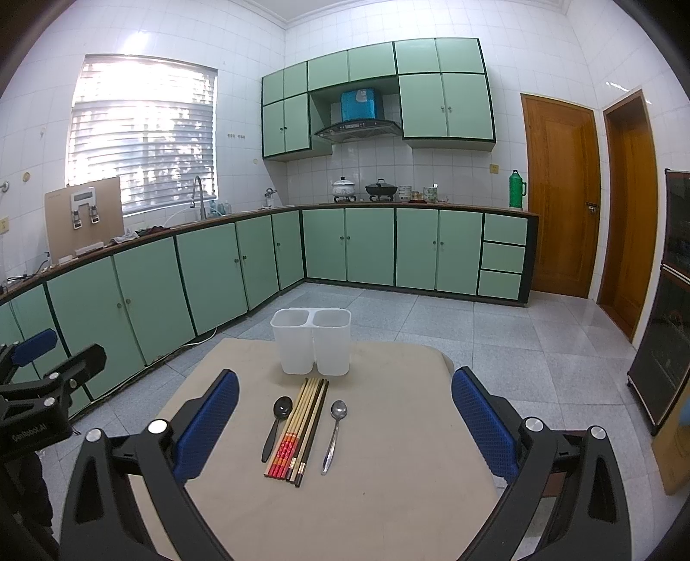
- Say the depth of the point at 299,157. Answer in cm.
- 274.9 cm
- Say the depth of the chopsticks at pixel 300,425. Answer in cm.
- 39.6 cm
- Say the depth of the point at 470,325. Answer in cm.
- 170.9 cm
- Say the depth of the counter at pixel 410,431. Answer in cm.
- 37.4 cm
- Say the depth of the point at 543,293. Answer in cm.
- 216.4 cm
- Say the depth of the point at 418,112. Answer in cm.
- 179.0 cm
